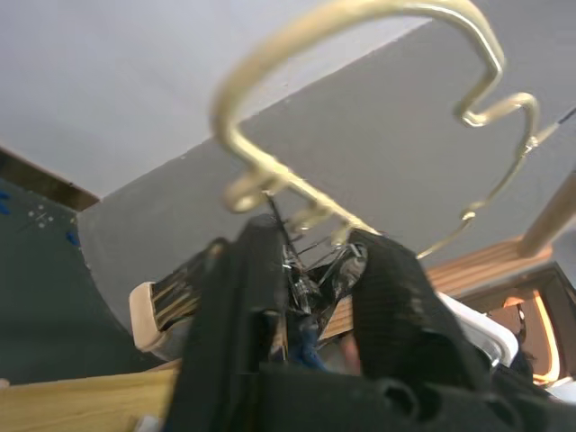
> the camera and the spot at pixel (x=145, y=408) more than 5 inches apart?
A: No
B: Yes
B
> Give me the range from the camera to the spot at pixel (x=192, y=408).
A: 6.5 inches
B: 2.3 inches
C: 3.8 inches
B
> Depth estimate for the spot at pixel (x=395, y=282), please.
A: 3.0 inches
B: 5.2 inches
A
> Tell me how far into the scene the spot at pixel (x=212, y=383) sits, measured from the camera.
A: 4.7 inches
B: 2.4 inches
B
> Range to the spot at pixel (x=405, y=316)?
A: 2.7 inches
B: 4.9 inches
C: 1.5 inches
A
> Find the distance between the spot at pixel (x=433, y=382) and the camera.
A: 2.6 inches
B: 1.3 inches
A
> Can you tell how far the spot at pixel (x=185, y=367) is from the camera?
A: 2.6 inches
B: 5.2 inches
A
